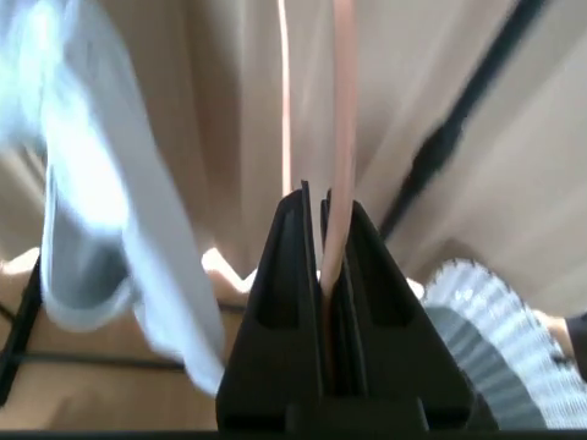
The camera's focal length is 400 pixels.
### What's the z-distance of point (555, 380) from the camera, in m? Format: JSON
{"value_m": 0.693}

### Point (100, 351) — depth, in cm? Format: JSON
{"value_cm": 96.3}

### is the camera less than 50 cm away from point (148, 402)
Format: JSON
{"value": false}

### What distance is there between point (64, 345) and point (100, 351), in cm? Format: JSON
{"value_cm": 8.9}

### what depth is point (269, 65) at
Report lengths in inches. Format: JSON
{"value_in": 23.4}

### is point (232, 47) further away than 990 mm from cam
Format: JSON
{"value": false}

